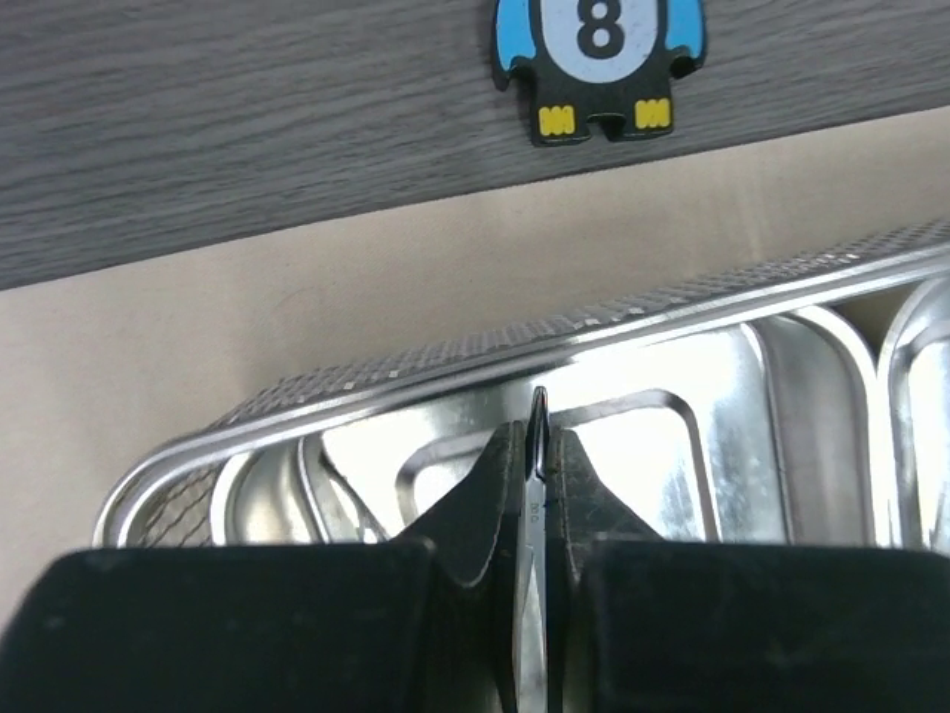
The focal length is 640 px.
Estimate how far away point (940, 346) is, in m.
0.20
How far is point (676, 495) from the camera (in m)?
0.20
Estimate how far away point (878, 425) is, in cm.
15.4
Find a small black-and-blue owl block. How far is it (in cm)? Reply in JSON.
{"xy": [597, 52], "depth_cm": 15.8}
